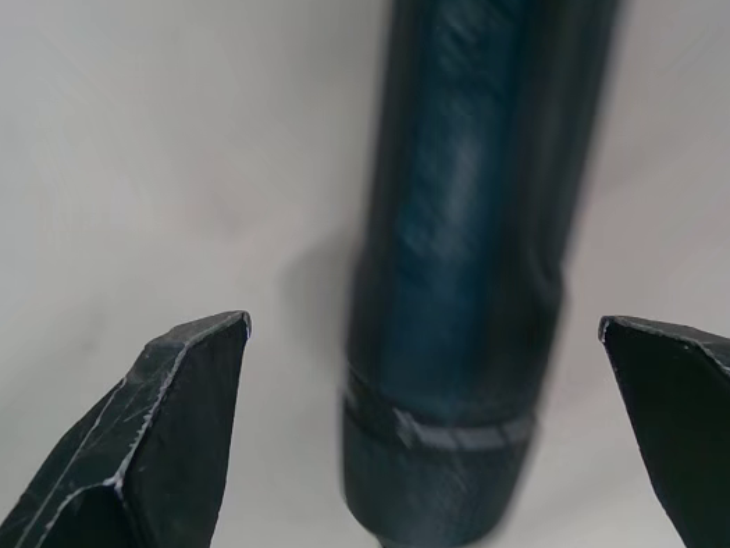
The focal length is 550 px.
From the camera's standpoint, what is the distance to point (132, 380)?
0.071 meters

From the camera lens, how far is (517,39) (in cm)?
7.0

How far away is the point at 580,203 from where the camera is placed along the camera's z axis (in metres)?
0.093

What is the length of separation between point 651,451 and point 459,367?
0.113 feet

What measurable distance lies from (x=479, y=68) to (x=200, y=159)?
0.052 m

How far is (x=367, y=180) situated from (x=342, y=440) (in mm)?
48

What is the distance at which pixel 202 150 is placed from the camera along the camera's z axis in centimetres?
9.7

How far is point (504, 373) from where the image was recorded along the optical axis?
0.286 ft

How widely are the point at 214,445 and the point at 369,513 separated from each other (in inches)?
1.32

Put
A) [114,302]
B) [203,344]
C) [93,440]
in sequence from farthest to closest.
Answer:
1. [114,302]
2. [203,344]
3. [93,440]

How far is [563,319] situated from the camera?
10.2 cm

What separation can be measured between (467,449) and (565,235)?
0.039m

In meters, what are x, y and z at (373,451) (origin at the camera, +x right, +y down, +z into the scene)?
(0.001, 0.030, 0.094)

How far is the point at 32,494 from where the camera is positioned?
59 millimetres

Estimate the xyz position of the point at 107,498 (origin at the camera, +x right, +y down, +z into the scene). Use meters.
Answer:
(-0.028, 0.024, 0.059)

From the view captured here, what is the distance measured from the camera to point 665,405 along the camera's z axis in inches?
3.21

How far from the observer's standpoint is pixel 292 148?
0.096 m

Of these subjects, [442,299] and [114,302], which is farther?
[114,302]

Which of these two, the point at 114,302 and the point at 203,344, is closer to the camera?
the point at 203,344

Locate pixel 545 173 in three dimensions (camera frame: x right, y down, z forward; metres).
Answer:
(0.027, -0.015, 0.078)

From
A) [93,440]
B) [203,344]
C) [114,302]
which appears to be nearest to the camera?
[93,440]

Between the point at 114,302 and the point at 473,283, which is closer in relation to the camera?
the point at 473,283
